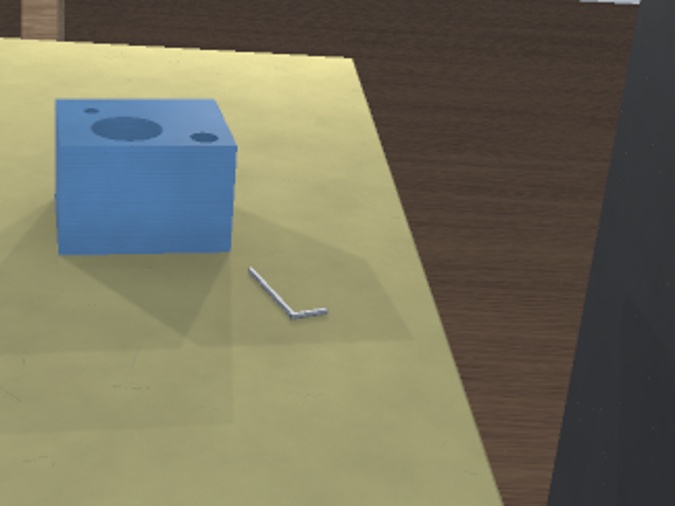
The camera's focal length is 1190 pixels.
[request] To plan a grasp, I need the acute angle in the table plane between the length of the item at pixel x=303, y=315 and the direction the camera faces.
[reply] approximately 30°
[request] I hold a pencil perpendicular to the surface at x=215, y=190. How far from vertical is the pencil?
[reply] approximately 90°
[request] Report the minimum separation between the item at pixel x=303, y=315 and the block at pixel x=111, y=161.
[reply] approximately 3.3 centimeters
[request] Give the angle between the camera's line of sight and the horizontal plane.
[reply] approximately 25°
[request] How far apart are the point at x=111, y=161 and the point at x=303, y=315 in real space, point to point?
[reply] approximately 16.4 centimeters
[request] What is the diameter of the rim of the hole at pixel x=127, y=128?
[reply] approximately 5.0 centimeters
